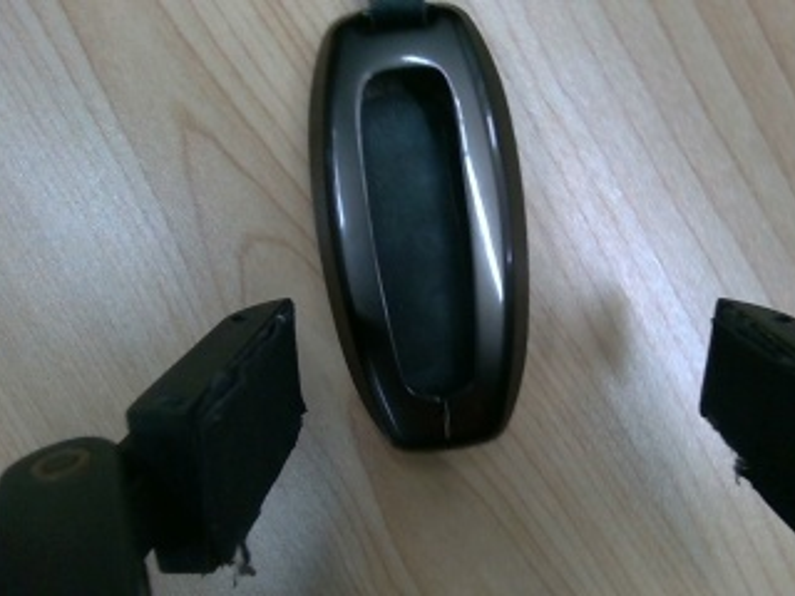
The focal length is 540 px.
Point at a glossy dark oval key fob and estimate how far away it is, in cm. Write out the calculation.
Position in the image: (416, 172)
Endpoints: (320, 232), (523, 214)
Span in the image = sqrt((523 - 320)^2 + (232 - 214)^2) = 204 px
Physical span ≈ 4.0 cm
Depth = focal length * physical span / span in the image = 540 * 4.0 / 204 = 10.6 cm
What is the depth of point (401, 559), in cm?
12.5
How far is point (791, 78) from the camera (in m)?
0.12
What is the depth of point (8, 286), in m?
0.12
